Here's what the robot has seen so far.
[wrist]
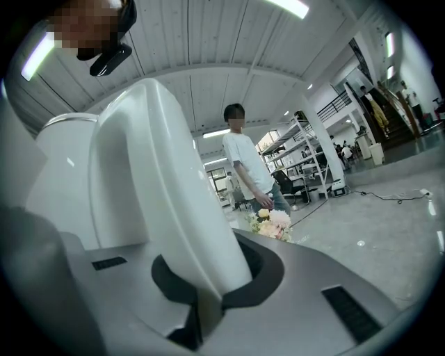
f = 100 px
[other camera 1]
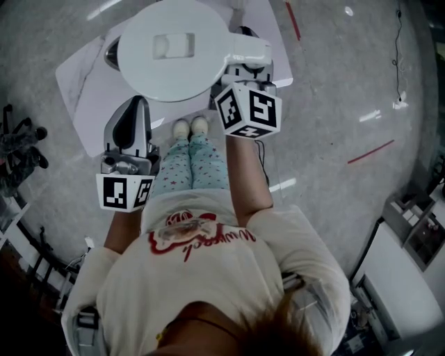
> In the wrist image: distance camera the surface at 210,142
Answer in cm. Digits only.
392
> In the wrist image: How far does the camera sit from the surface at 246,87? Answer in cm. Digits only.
183
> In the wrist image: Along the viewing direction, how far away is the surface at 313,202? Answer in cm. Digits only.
191
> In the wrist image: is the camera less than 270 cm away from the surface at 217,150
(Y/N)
N
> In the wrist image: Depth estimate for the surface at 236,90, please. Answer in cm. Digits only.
193
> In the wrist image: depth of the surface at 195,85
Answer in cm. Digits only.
157
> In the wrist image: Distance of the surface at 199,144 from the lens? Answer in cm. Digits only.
384
